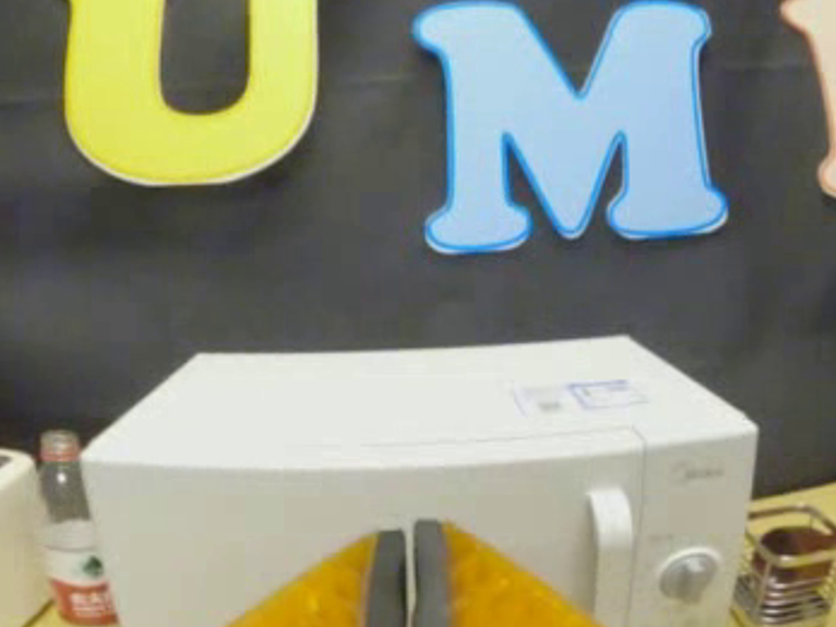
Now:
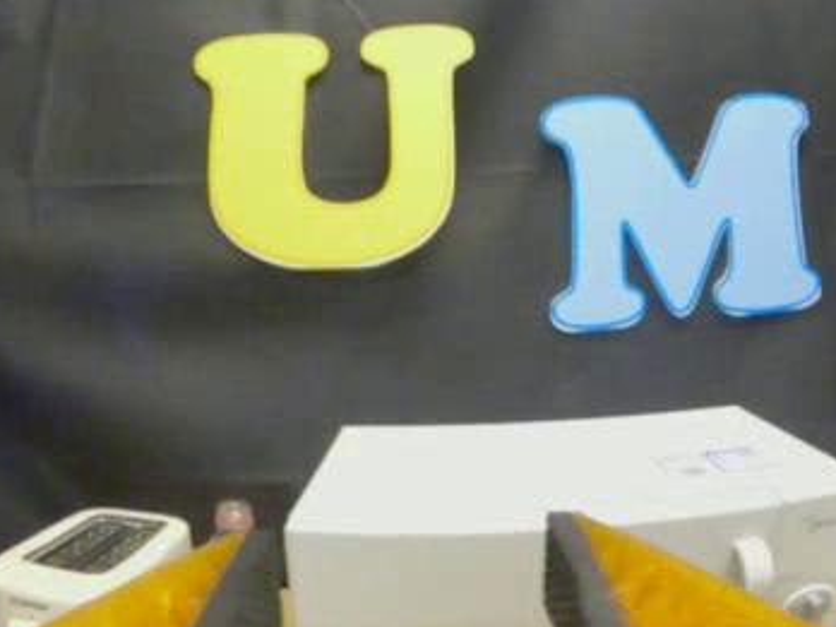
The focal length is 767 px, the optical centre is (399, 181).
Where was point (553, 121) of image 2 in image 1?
[428, 27]
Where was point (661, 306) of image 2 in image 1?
[549, 226]
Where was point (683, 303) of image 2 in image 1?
[573, 224]
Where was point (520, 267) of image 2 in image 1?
[392, 183]
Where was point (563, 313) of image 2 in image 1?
[439, 232]
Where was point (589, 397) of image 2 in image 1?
[467, 324]
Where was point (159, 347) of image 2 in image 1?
[16, 274]
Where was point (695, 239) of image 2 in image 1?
[585, 154]
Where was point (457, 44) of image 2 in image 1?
out of view
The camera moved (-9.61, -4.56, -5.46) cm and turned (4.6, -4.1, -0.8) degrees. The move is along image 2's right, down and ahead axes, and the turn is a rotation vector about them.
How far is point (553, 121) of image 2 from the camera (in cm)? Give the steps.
In image 1: (428, 27)
Lens distortion: too large to triangulate
Estimated depth ≈ 94.8 cm
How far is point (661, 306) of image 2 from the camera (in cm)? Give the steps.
In image 1: (549, 226)
Lens distortion: too large to triangulate
Estimated depth ≈ 90.2 cm
